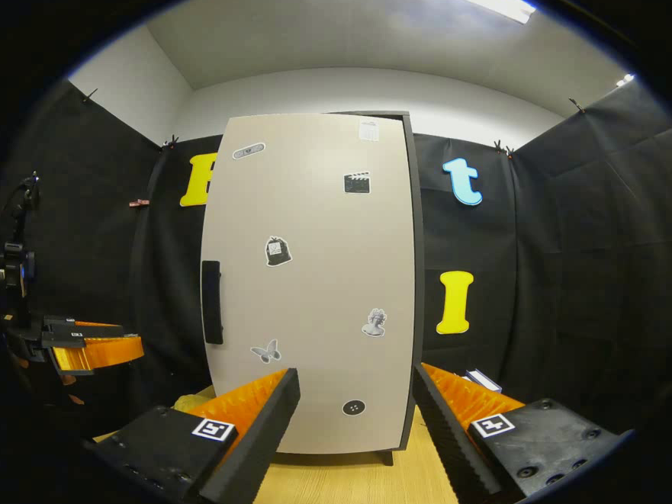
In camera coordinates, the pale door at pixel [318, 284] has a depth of 31.8 centimeters.
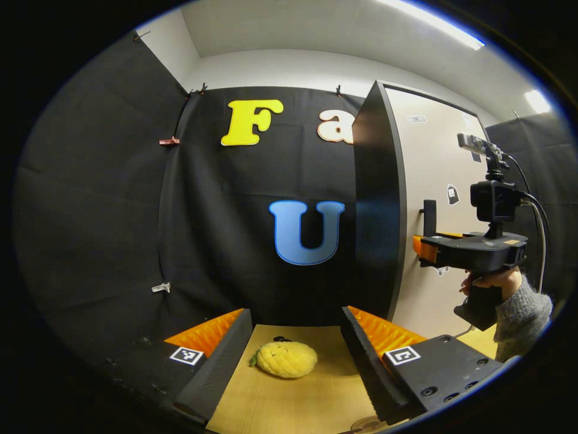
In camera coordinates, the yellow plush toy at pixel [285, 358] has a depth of 41.9 centimeters.
